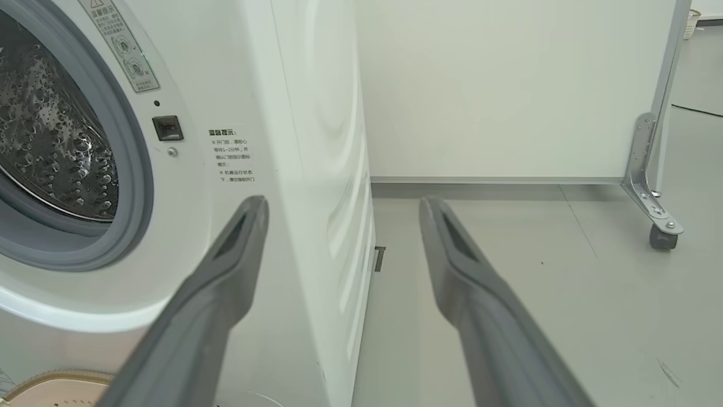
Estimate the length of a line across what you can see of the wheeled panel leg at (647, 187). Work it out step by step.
Real size ~ 25.9 cm
Opposite edges: (634, 131), (662, 248)
Size in pixels = sqrt((662 - 634)**2 + (248 - 131)**2) = 120 px
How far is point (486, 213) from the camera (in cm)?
95.7
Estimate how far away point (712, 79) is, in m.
1.511
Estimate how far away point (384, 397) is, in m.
0.590
